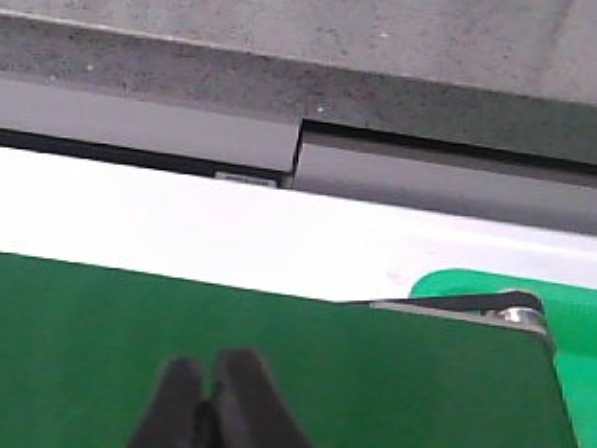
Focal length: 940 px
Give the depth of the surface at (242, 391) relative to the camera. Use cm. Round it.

roughly 10 centimeters

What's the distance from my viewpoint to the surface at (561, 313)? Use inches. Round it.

roughly 20 inches

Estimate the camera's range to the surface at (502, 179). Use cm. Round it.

roughly 60 centimeters

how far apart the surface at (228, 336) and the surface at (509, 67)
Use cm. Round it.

roughly 28 centimeters

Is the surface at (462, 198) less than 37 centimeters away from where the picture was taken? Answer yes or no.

no

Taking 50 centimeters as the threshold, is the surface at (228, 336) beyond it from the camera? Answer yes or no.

no

